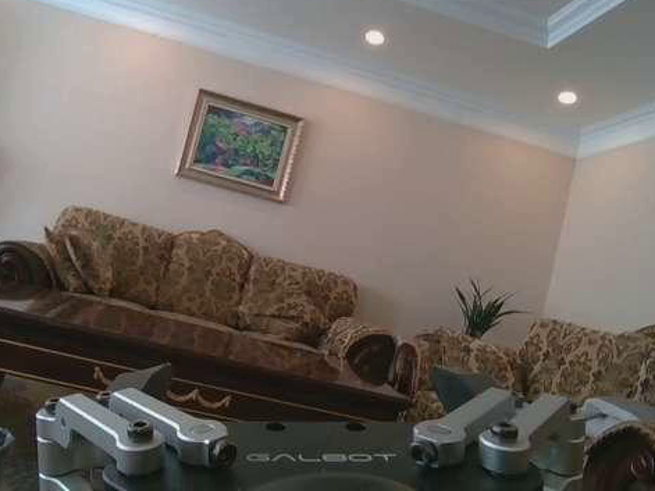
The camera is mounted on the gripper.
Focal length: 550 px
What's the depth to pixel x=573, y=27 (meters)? ~3.074 m
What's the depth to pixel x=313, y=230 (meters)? ~3.940 m
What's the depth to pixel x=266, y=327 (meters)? ~3.344 m
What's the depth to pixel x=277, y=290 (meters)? ~3.479 m
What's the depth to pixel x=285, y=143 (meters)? ~3.915 m
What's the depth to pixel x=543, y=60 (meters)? ~3.468 m
